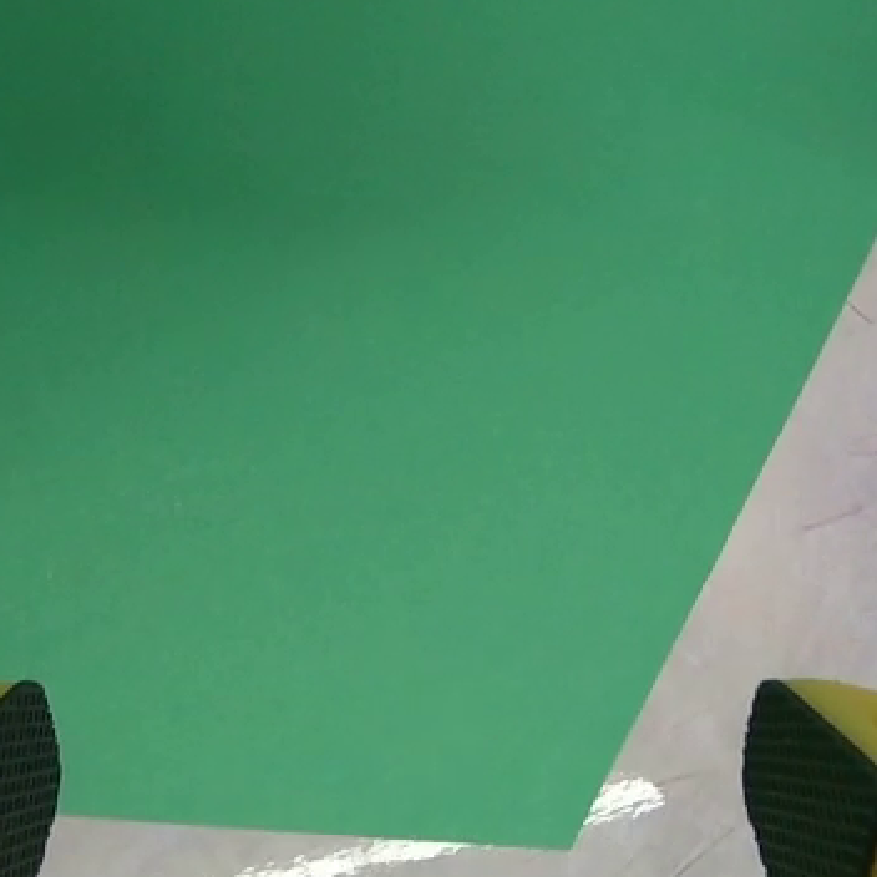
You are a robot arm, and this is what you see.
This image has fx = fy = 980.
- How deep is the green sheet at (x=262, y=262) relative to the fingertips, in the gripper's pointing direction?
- 2.2 inches.
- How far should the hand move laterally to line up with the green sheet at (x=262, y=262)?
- 0.7 inches left.
